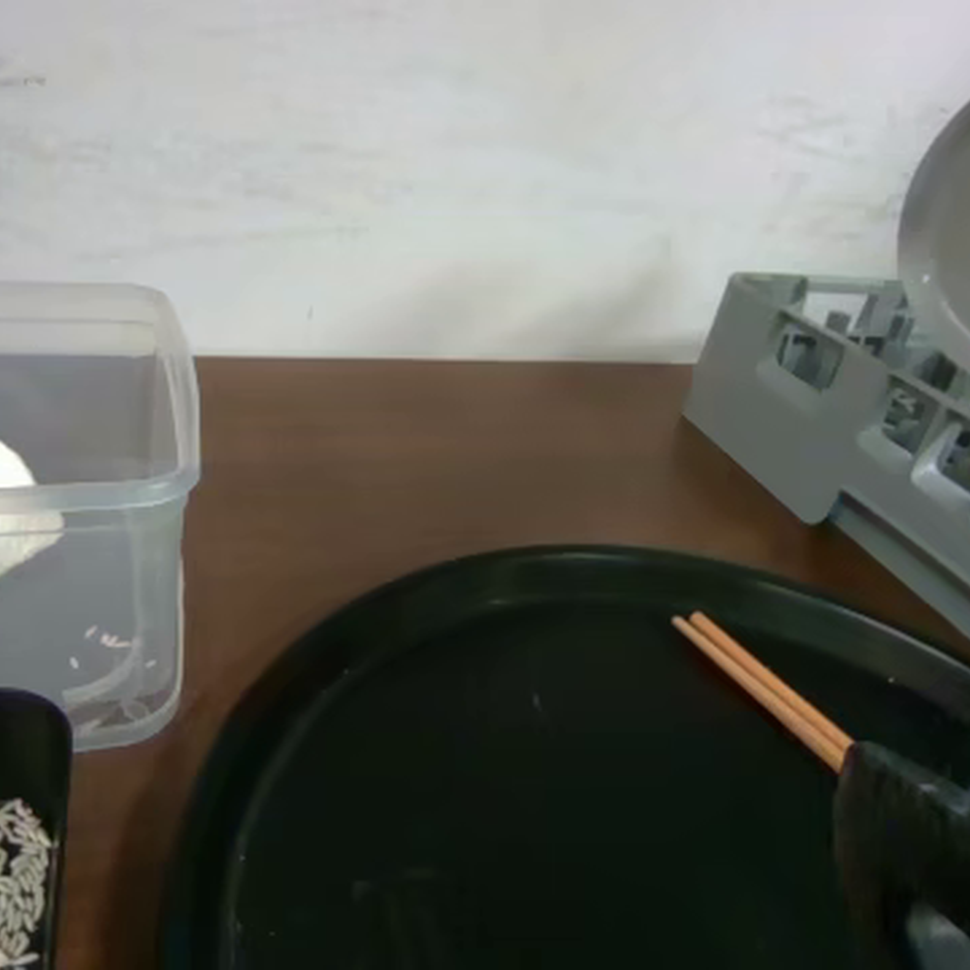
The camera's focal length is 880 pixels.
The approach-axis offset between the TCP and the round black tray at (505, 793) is 16.4cm.
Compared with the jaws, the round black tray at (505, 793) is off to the right.
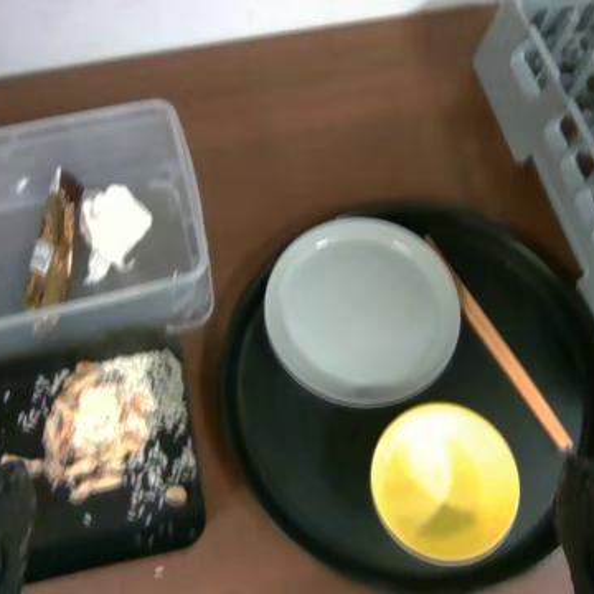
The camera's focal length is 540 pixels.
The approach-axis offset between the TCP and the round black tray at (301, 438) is 31.4cm.
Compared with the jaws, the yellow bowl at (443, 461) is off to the right.
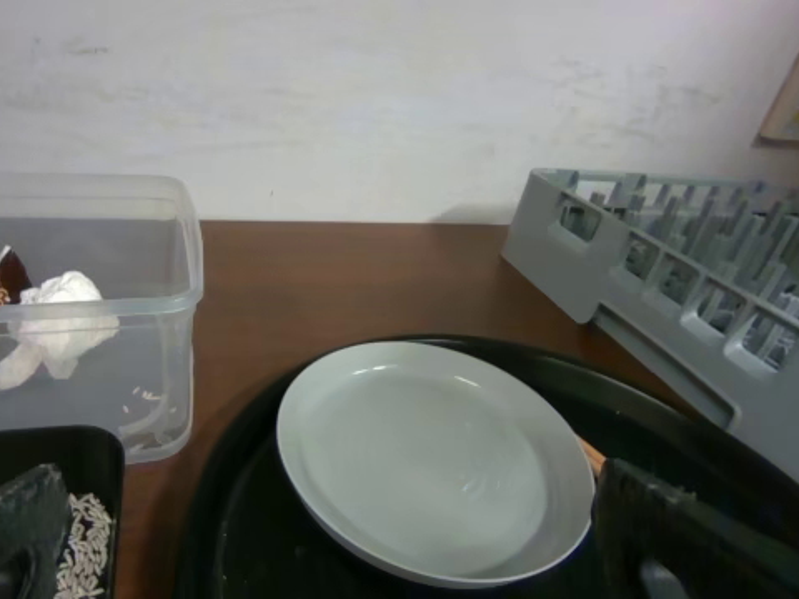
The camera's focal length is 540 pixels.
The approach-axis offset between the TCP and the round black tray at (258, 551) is 11.6cm.
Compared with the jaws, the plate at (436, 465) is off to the right.
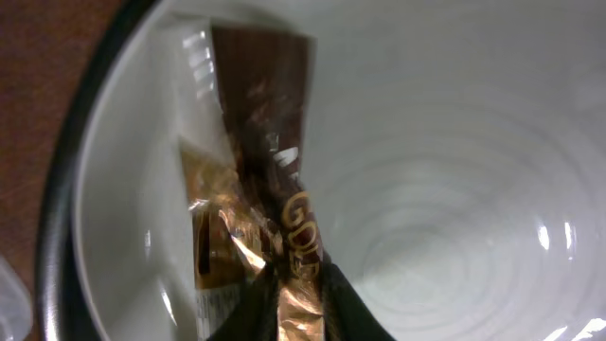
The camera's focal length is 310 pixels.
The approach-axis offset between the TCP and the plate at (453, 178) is 1.5cm.
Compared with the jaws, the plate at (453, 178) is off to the right.
